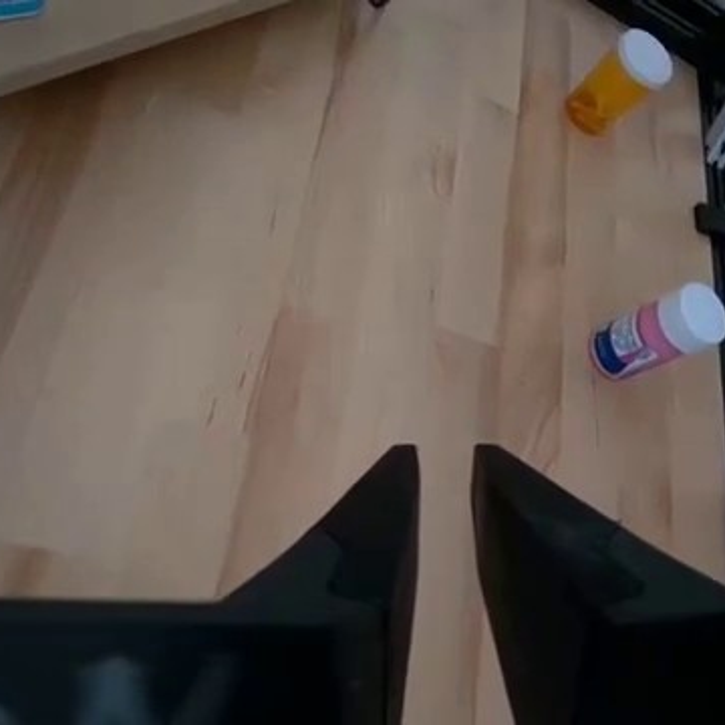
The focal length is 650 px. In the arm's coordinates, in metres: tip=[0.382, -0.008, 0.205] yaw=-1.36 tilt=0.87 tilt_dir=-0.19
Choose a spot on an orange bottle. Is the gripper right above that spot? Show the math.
Orange bottle: at (629, 73)
Going straight down, the gripper lands at: (216, 594)
Offset right in the picture ≈ 0.230 m
Offset up in the picture ≈ 0.347 m
Picture right, in the arm's axes = (cos(yaw), sin(yaw)) = (cos(-1.36), sin(-1.36)) = (0.209, -0.978)
Picture up, in the arm's axes = (-sin(yaw), cos(yaw)) = (0.978, 0.209)
Move = offset right × picture right + offset up × picture up = 0.230 × (0.209, -0.978) + 0.347 × (0.978, 0.209) = (0.387, -0.152) m
New position = tip + move = (0.382, -0.008) + (0.387, -0.152) = (0.769, -0.160) m
Distance to move = √(0.387² + (-0.152)²) = 0.416 m
Lined up (within 0.02 m)? 0.416 ≥ 0.02, so no
